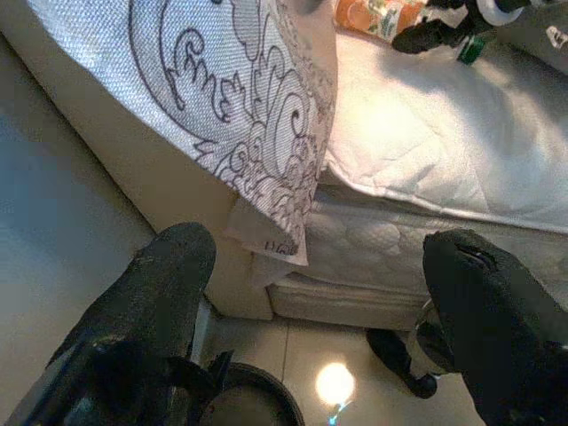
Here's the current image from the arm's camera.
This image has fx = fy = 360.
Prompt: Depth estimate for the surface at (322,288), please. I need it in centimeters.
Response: 62.0 centimeters

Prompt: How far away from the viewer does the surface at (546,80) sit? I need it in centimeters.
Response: 43.6 centimeters

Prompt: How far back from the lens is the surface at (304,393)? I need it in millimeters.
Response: 797 millimeters

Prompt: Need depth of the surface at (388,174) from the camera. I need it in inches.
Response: 15.4 inches

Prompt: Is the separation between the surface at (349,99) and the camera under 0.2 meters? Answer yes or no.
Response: No

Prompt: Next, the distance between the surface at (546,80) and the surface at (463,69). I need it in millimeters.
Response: 97 millimeters

